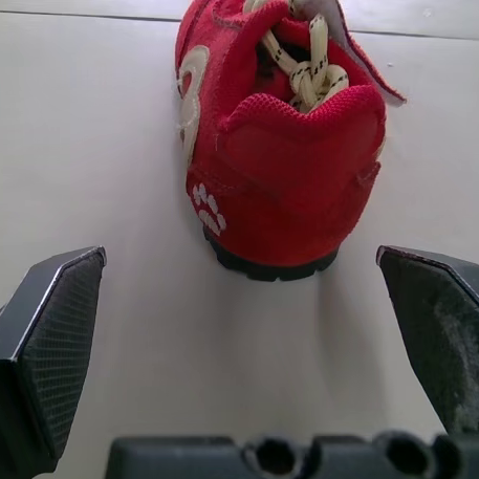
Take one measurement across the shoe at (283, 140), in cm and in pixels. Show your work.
Physical size ≈ 5.4 cm
Edges: (183, 140), (383, 140)
Size in the image = 383 − 183 = 200 px
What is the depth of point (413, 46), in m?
0.222
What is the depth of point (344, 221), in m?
0.116
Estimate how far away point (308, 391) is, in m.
0.117
